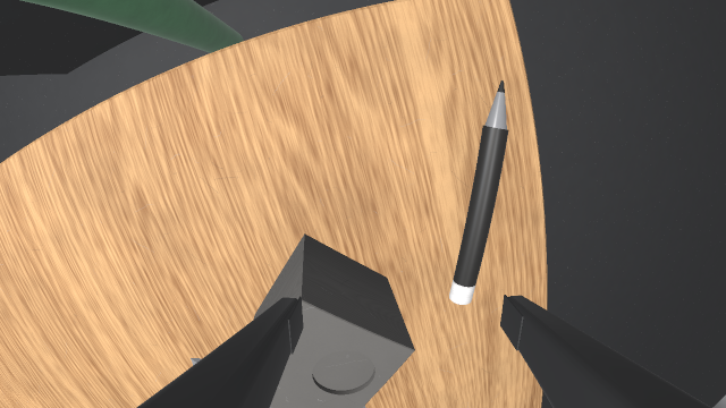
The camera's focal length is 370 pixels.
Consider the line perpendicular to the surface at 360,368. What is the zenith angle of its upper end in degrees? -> 0°
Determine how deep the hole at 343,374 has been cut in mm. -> 3 mm
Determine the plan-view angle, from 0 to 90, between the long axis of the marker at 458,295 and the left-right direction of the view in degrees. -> 84°
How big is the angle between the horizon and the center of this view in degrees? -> 71°
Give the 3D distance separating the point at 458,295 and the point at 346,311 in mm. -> 100 mm
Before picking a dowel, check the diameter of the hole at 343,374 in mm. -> 31 mm
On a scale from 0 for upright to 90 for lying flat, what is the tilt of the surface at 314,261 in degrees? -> 0°
